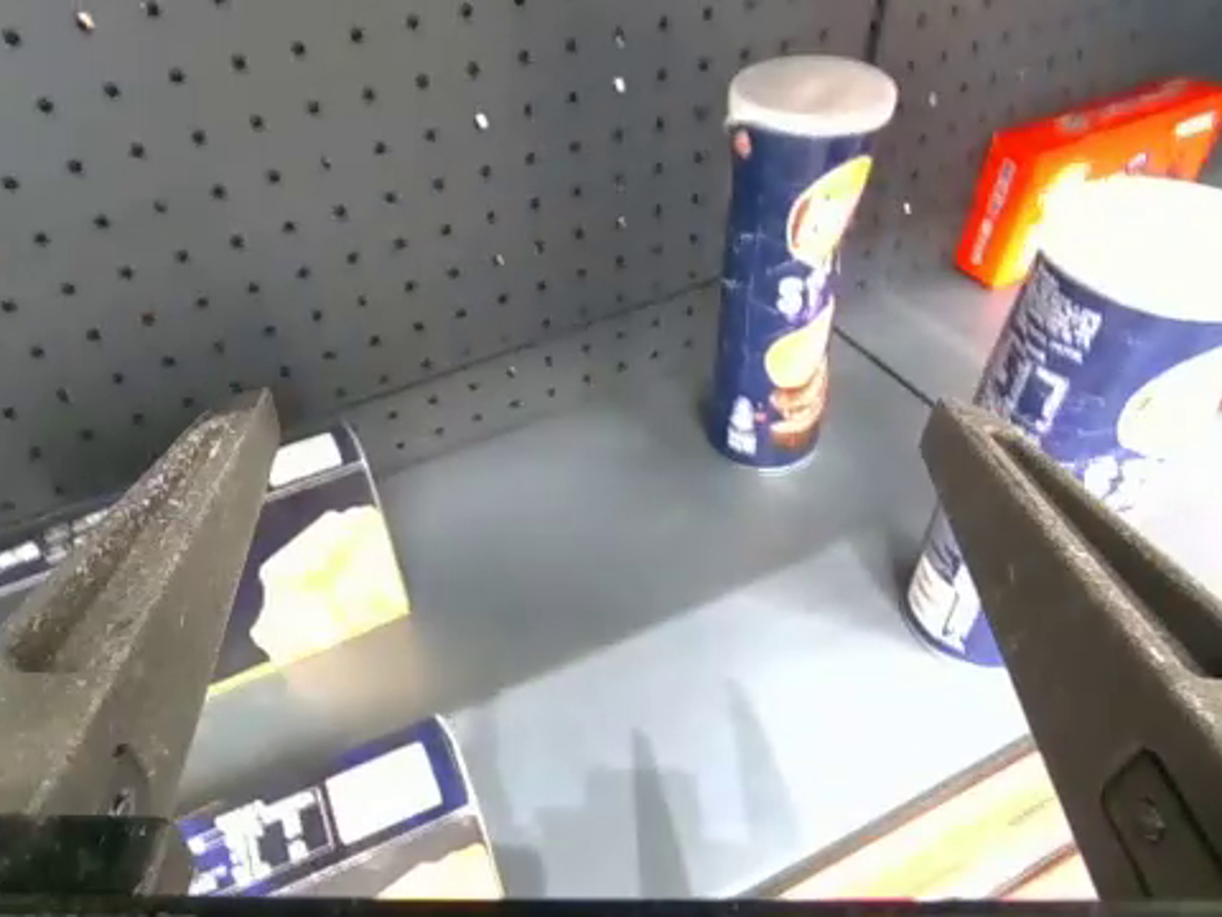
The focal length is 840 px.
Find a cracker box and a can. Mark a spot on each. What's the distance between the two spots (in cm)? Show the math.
Cracker box: pixel (1149, 131), depth ≈ 55.5 cm
Can: pixel (808, 103), depth ≈ 34.5 cm
Difference in the image plane ≈ 30.9 cm
Depth difference = 55.5 - 34.5 = 21.0 cm
Distance = sqrt(difference in the image plane^2 + depth difference^2) = sqrt(30.9^2 + 21.0^2) = 37.4 cm
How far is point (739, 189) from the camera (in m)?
0.37
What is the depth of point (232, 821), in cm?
23.5
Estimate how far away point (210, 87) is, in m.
0.33
